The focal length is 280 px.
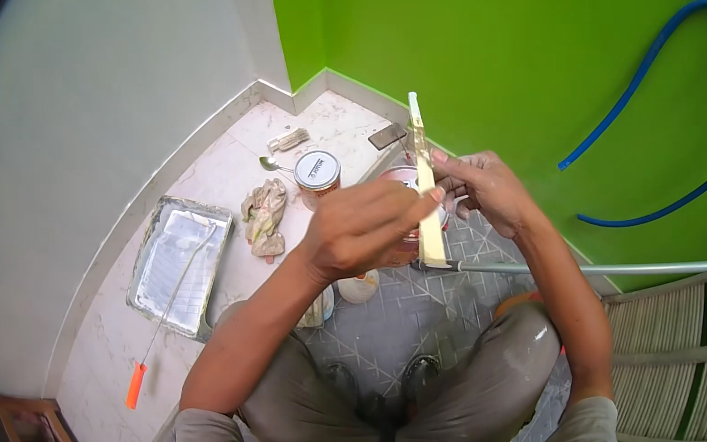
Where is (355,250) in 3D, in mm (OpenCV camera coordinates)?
(1, 22, 208)

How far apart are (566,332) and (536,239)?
0.146 meters

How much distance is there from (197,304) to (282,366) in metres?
0.414

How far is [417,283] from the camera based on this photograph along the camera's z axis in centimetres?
75.1

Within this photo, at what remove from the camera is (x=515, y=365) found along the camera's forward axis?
0.294 metres

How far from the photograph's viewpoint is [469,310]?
72.1 centimetres

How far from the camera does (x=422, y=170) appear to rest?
0.283 metres

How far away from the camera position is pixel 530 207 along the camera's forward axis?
254mm

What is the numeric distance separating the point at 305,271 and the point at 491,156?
24.0 centimetres

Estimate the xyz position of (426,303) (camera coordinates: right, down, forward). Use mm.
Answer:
(202, 229, 735)

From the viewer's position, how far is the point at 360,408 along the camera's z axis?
534 mm

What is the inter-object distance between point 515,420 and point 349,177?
70.5cm

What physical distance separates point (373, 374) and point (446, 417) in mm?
334

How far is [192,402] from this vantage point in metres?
0.239

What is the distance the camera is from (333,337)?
0.682 m

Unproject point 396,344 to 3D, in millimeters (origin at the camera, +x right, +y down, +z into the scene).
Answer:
(110, 332, 689)

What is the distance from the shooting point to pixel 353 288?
0.584 m

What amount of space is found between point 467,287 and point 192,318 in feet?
2.474
